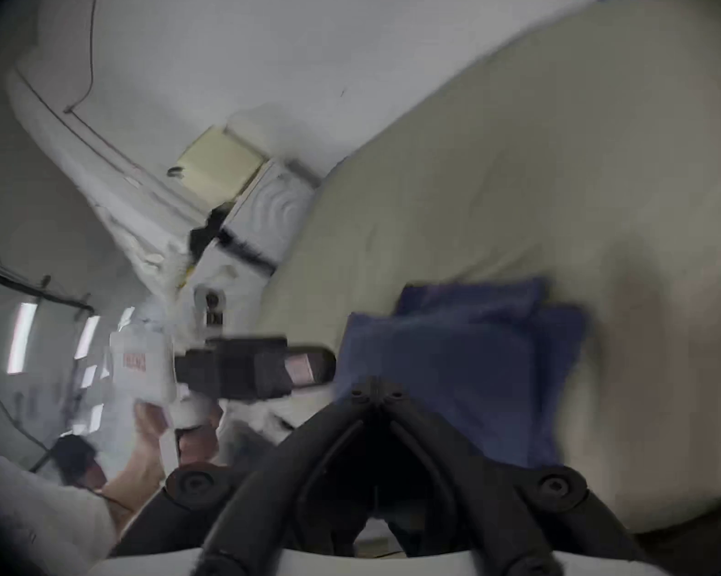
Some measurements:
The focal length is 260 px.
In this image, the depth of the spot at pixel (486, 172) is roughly 29.5 cm.
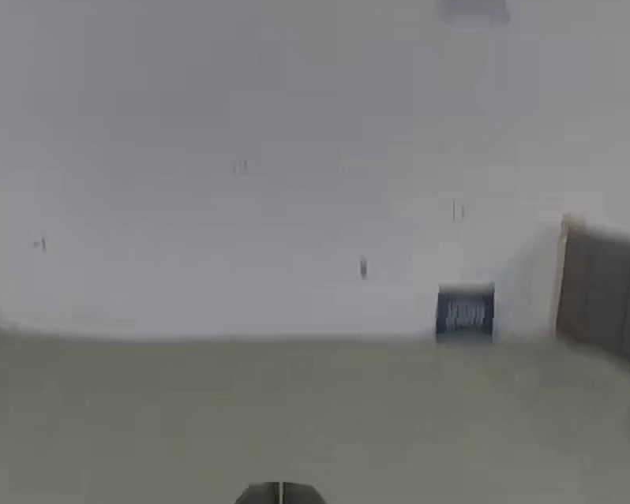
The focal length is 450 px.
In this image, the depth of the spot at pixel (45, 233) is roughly 119.4 cm.
